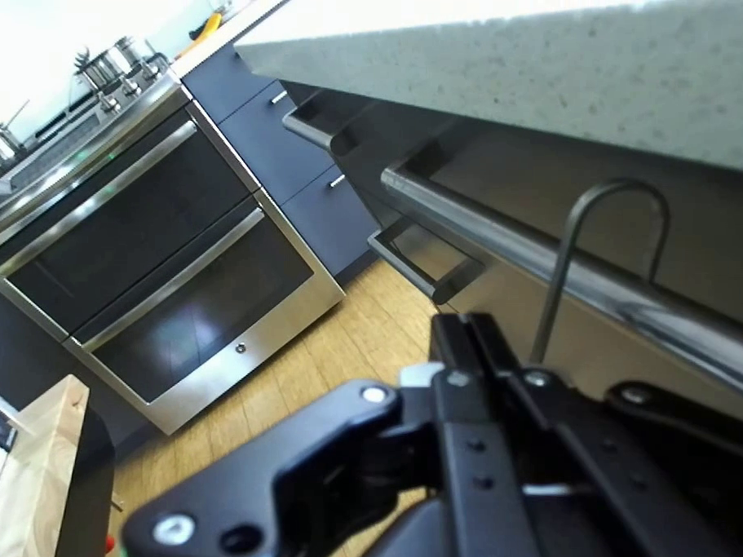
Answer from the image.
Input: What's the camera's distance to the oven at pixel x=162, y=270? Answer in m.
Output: Looks like 1.71 metres.
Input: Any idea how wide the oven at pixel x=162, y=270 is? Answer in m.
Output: My estimate is 0.71 metres.
